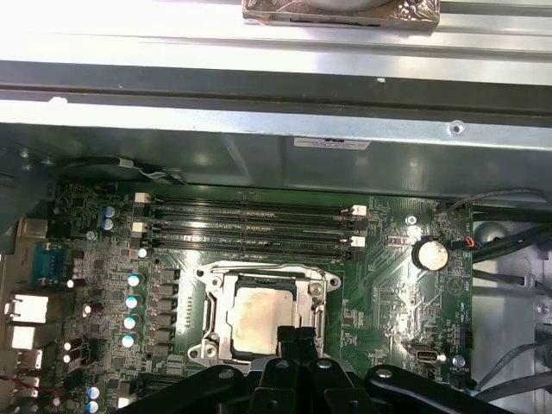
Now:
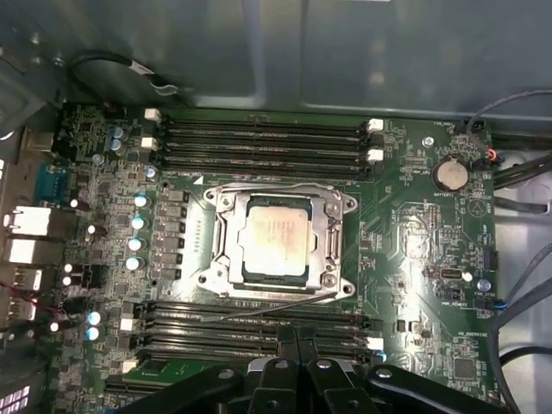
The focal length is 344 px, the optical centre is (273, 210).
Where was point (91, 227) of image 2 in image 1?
[88, 305]
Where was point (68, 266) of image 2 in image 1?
[67, 345]
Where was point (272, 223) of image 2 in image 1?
[259, 304]
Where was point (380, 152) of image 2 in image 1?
[363, 237]
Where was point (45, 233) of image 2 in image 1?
[43, 321]
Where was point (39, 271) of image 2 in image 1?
[40, 350]
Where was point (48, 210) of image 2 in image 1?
[46, 298]
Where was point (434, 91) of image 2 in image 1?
[415, 184]
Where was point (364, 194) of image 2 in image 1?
[347, 272]
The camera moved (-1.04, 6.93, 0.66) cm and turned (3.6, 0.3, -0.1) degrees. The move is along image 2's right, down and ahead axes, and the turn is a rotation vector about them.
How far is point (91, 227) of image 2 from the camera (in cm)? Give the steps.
Same point in image 1: (88, 305)
Lens distortion: small
With the camera's turn undone = (88, 305) rotated by (-3.6, -0.3, 0.1) degrees = (82, 329)
Disparity in y = 329 - 227 = 102 px
Pixels from centre = 329 - 210 = 119 px
Depth = (focal length · move down - pixels from centre · move ahead) / disparity = (344 · 6.93 - 119 · 0.66) / 102 = (2383.92 - 78.54) / 102 = 2305.38 / 102 = 22.6 cm
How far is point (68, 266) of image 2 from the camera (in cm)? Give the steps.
Same point in image 1: (67, 345)
Lens distortion: small
With the camera's turn undone = (67, 345) rotated by (-3.6, -0.3, 0.1) degrees = (59, 371)
Disparity in y = 371 - 266 = 105 px
Pixels from centre = 371 - 210 = 161 px
Depth = (focal length · move down - pixels from centre · move ahead) / disparity = (344 · 6.93 - 161 · 0.66) / 105 = (2383.92 - 106.26) / 105 = 2277.66 / 105 = 21.7 cm
